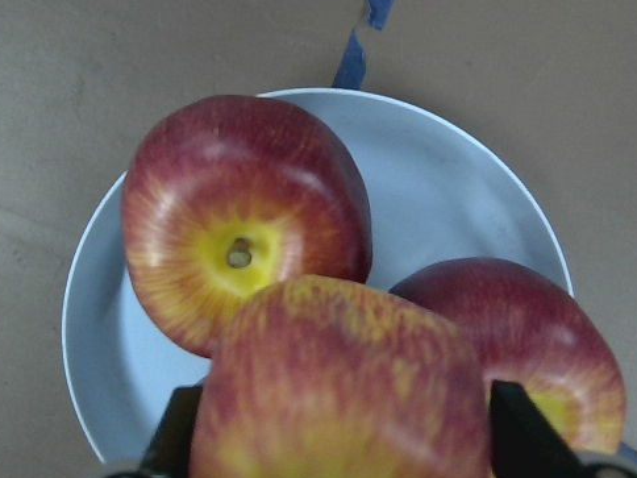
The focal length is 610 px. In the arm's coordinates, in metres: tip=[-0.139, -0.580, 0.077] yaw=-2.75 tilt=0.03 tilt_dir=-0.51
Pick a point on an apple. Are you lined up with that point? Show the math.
Apple: at (246, 195)
Going straight down, the gripper lands at: (336, 325)
Error right in the picture ≈ -0.025 m
Error up in the picture ≈ 0.058 m
Picture right, in the arm's axes = (cos(yaw), sin(yaw)) = (cos(-2.75), sin(-2.75)) = (-0.924, -0.382)
Picture up, in the arm's axes = (-sin(yaw), cos(yaw)) = (0.382, -0.924)
Move = error right × picture right + error up × picture up = -0.025 × (-0.924, -0.382) + 0.058 × (0.382, -0.924) = (0.045, -0.044) m
Goal = tip + move = (-0.139, -0.580) + (0.045, -0.044) = (-0.094, -0.624) m
Distance to move = √(0.045² + (-0.044)²) = 0.063 m
Lined up (within 0.02 m)? 0.063 ≥ 0.02, so no
